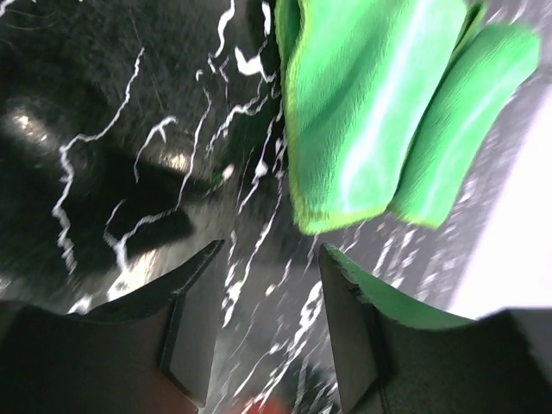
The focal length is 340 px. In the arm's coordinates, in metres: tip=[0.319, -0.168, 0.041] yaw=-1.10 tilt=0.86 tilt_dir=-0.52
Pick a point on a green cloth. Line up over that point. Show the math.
Green cloth: pixel (365, 62)
Where the gripper would land: (230, 228)
Gap right in the picture ≈ 0.069 m
Gap up in the picture ≈ 0.077 m
Picture right, in the arm's axes = (cos(yaw), sin(yaw)) = (cos(-1.10), sin(-1.10)) = (0.454, -0.891)
Picture up, in the arm's axes = (-sin(yaw), cos(yaw)) = (0.891, 0.454)
Move = gap right × picture right + gap up × picture up = 0.069 × (0.454, -0.891) + 0.077 × (0.891, 0.454) = (0.100, -0.027) m
New position = tip + move = (0.319, -0.168) + (0.100, -0.027) = (0.419, -0.195) m
Distance to move = √(0.100² + (-0.027)²) = 0.104 m
Lined up before moving (within 0.02 m)? 0.104 ≥ 0.02, so no
